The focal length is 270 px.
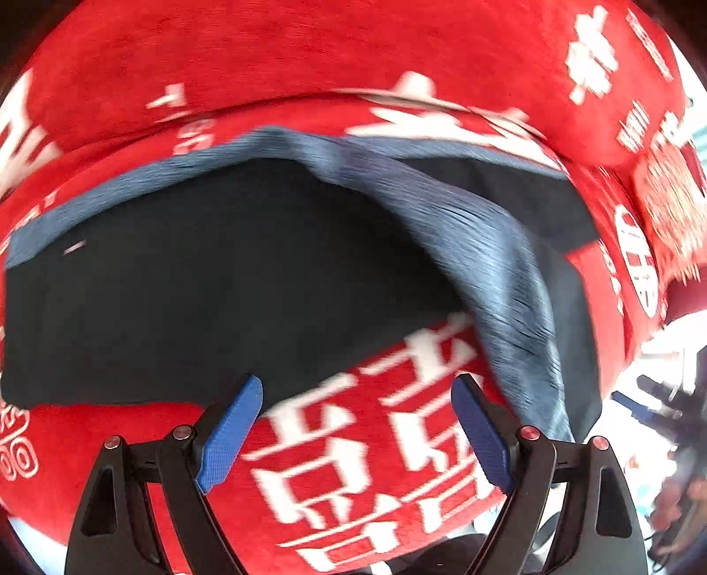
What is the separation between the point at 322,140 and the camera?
0.186m

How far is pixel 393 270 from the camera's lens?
0.625ft

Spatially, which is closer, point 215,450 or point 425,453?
point 215,450

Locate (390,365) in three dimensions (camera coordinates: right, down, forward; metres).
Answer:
(0.025, 0.046, 0.182)

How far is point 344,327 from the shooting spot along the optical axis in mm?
173

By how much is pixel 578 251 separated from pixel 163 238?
47.5 centimetres

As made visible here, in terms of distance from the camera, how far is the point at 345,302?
0.176 meters

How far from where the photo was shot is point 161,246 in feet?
0.520

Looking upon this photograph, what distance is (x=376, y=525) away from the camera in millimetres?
159

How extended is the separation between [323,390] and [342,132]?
9.47 inches

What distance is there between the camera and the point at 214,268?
0.536 feet

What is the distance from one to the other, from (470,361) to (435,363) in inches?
1.30

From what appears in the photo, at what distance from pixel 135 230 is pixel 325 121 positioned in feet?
0.690

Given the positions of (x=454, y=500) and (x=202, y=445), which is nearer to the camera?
(x=202, y=445)

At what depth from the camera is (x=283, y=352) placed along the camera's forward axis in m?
0.162

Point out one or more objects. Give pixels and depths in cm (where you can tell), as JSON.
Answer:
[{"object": "black grey-banded pants", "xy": [212, 283], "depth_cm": 16.1}, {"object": "red plush blanket", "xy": [353, 52]}]

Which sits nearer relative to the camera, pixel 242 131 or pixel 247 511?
pixel 247 511

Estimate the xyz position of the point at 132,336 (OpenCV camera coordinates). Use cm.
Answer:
(-15.7, 2.7, 14.3)
